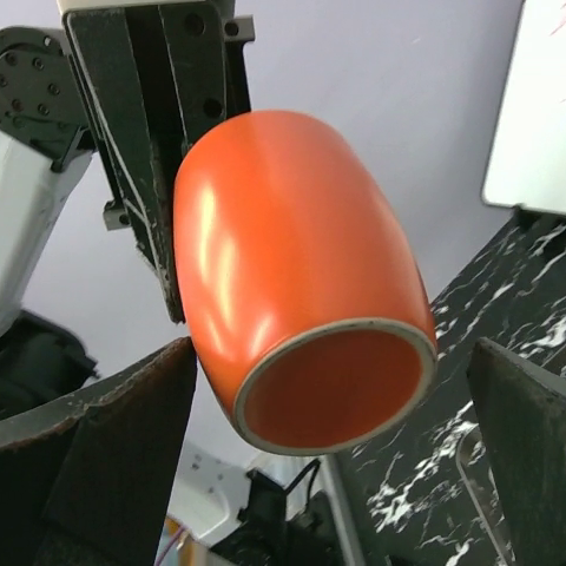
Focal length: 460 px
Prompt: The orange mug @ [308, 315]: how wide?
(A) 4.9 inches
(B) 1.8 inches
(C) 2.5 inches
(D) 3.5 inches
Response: C

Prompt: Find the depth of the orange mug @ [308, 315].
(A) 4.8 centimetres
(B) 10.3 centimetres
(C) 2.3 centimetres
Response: B

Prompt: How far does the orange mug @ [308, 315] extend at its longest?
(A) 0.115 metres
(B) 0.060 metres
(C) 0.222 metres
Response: A

